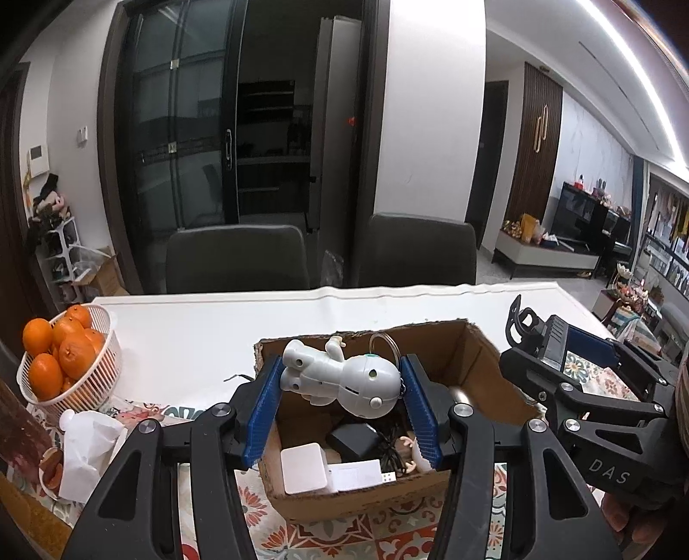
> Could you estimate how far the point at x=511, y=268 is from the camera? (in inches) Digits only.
88.8
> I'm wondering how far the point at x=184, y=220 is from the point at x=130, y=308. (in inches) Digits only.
40.2
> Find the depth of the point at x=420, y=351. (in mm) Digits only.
283
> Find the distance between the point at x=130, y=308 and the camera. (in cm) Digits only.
46.6
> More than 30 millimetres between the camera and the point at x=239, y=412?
yep
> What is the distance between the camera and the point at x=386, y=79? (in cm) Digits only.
94.4
